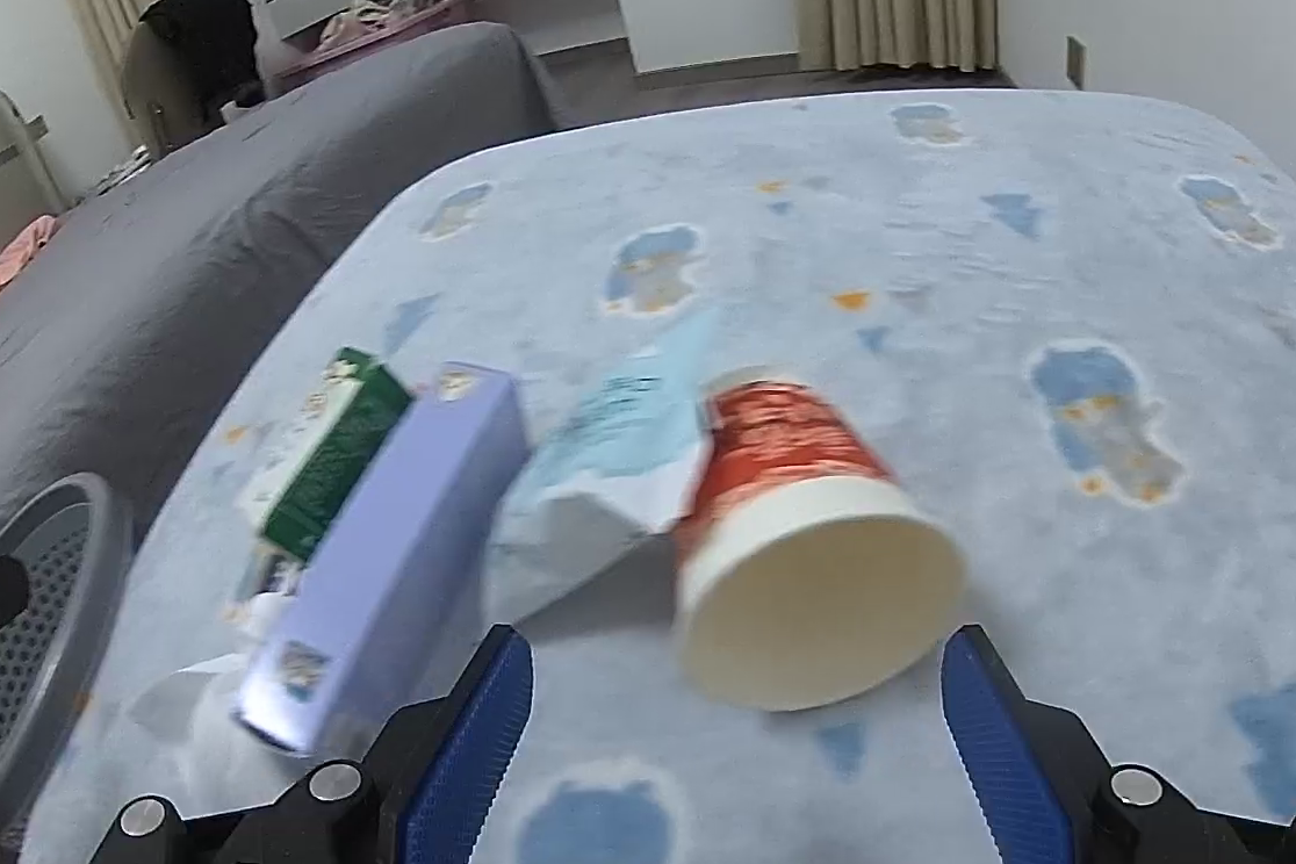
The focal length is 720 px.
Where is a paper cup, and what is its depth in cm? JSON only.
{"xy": [813, 585], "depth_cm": 16.3}
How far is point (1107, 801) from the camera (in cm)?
6.9
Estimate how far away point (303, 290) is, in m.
0.689
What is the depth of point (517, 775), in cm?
19.0
